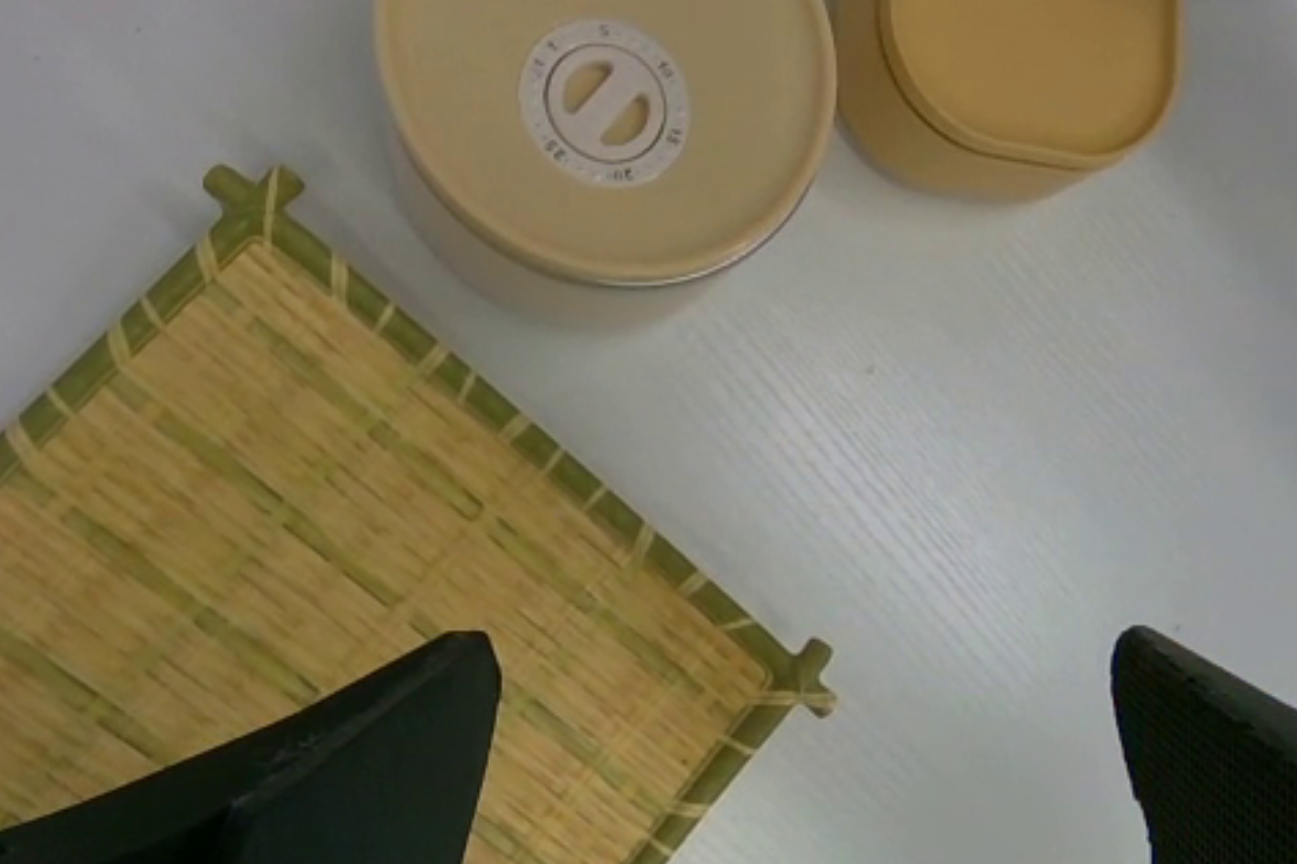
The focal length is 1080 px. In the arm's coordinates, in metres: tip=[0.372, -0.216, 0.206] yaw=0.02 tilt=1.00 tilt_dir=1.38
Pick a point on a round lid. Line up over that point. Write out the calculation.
Round lid: pixel (604, 50)
Where the gripper would land: (617, 640)
Gap right in the picture: about -0.014 m
Gap up in the picture: about 0.148 m
Picture right, in the arm's axes = (cos(yaw), sin(yaw)) = (cos(0.02), sin(0.02)) = (1.000, 0.020)
Picture up, in the arm's axes = (-sin(yaw), cos(yaw)) = (-0.020, 1.000)
Move = gap right * picture right + gap up * picture up = -0.014 * (1.000, 0.020) + 0.148 * (-0.020, 1.000) = (-0.017, 0.148) m
Goal = tip + move = (0.372, -0.216) + (-0.017, 0.148) = (0.355, -0.068) m
Distance to move = sqrt((-0.017)^2 + 0.148^2) = 0.149 m
Lined up before the move (within 0.02 m)? 0.149 >= 0.02, so no
